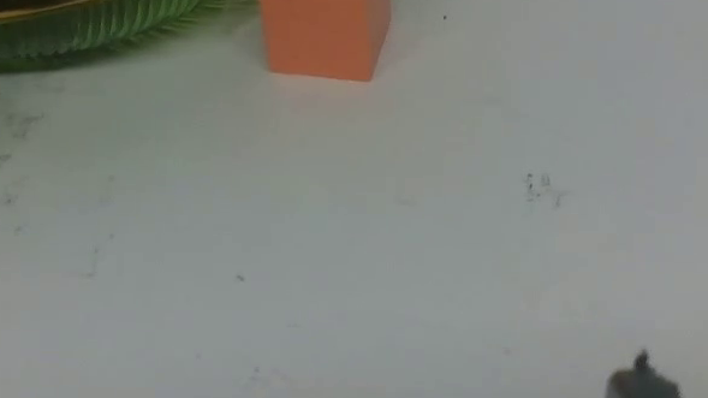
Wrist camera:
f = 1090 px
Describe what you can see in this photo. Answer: A pale, scuffed surface fills most of the view. Along the top edge are part of a green ribbed dish and the lower part of an orange block. A small, blurry dark shape pokes in at the bottom right.
quick check: pixel <37, 339> or pixel <559, 122> closer to cam? Answer: Of pixel <37, 339> and pixel <559, 122>, the shallower in depth is pixel <37, 339>.
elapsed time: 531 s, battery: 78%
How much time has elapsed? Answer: 531 seconds
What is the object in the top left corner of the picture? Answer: A green ribbed glass dish
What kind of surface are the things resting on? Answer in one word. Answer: Table
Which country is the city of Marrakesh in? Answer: Morocco
